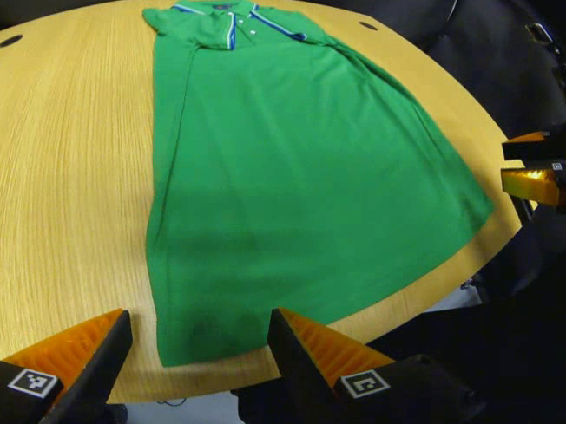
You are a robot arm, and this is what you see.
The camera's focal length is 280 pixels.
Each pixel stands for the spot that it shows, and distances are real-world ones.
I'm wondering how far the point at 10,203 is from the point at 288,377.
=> 23.8 cm
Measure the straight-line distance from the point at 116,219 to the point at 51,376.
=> 13.8 cm
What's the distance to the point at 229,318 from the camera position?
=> 16.0 cm
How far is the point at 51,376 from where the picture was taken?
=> 4.9 cm
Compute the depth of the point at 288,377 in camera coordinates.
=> 10.7 cm
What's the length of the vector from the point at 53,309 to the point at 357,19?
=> 91.4 cm
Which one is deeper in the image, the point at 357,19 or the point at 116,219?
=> the point at 357,19
